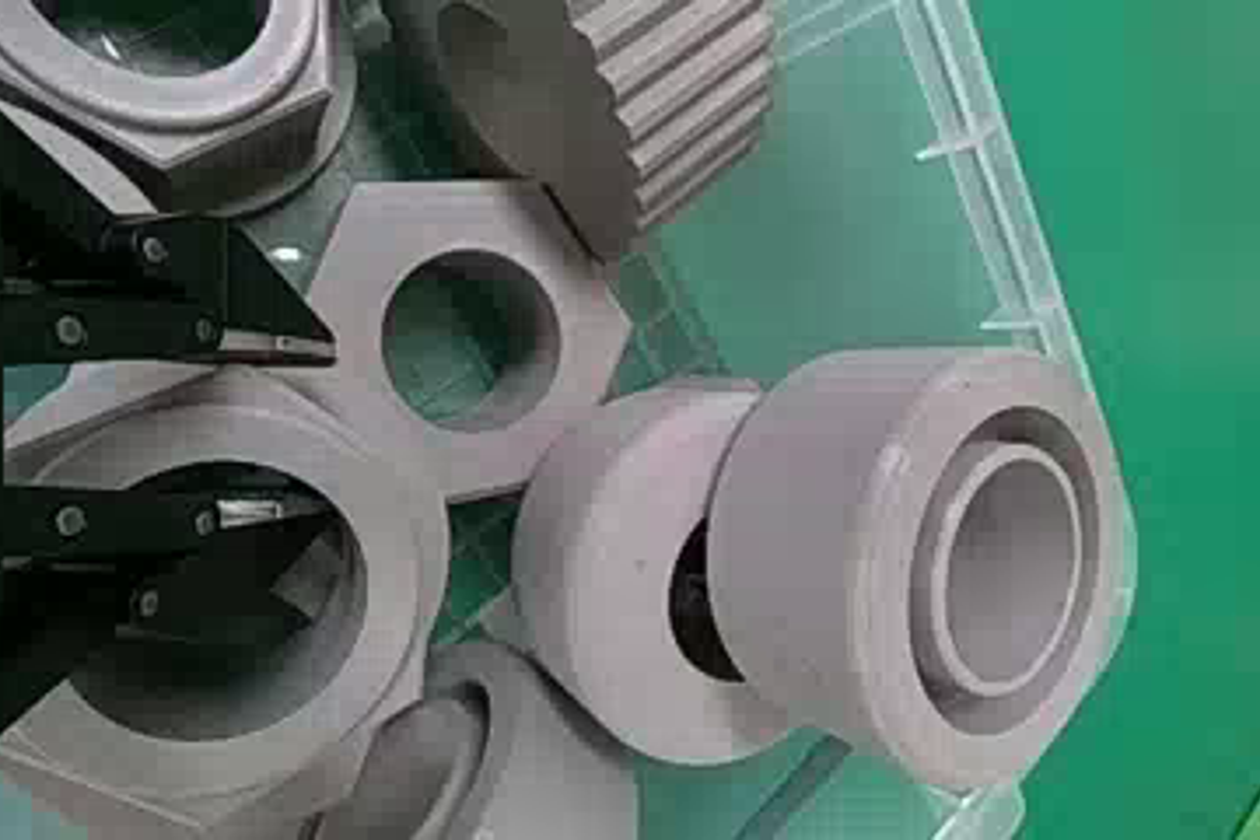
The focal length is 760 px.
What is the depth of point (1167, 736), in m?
0.49
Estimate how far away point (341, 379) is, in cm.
19.1
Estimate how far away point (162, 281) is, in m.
0.12
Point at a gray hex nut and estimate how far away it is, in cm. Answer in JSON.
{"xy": [477, 232], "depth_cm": 20.5}
